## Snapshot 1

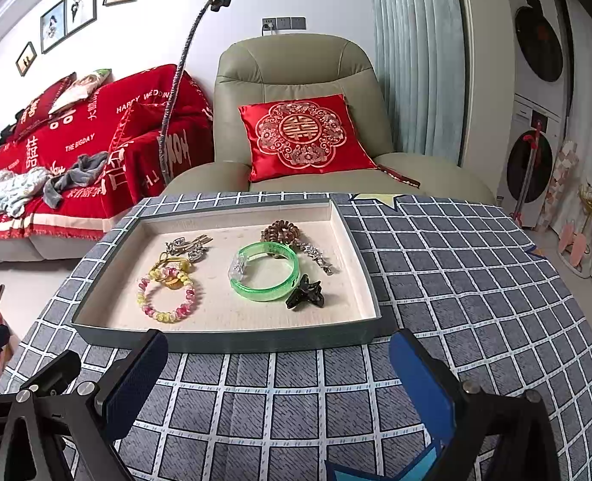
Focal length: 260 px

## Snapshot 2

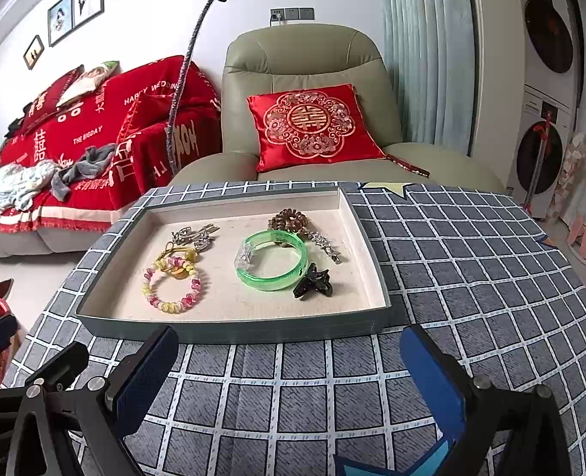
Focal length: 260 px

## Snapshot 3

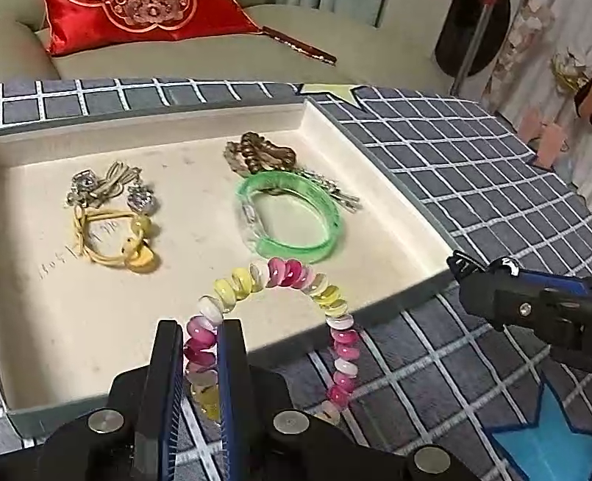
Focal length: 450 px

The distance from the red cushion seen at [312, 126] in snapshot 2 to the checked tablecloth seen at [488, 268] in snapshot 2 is 28 inches.
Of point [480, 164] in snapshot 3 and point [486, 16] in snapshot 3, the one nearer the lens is point [480, 164] in snapshot 3.
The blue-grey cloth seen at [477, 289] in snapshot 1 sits 10 inches from the camera.
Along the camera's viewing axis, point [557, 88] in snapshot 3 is 75 inches out.
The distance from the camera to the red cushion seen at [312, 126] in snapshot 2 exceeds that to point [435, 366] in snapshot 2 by 29 inches.
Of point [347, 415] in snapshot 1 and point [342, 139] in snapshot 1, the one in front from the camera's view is point [347, 415] in snapshot 1.
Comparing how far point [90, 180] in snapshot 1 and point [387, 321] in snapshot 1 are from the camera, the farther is point [90, 180] in snapshot 1.
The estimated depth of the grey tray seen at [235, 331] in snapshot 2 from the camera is 7 inches.
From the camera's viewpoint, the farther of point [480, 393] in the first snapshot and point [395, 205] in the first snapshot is point [395, 205] in the first snapshot.
